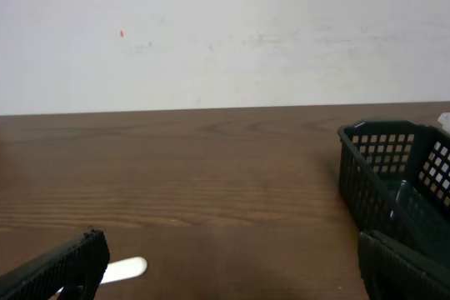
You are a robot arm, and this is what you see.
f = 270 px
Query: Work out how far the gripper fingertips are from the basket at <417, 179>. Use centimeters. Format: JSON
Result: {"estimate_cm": 36.2}
